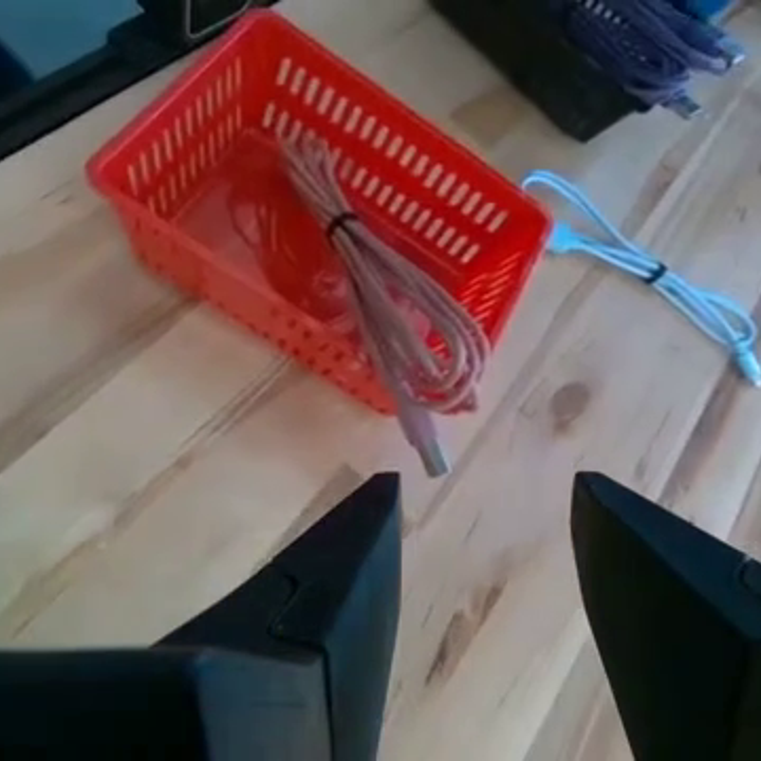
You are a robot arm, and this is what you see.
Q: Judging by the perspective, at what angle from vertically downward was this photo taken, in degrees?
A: 28 deg
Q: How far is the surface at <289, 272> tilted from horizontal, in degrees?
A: 1 deg
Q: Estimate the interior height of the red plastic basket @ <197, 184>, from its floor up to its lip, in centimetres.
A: 5.6 centimetres
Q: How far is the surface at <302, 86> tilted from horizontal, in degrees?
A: 80 deg
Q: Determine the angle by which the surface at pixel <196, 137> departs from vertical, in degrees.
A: 10 deg
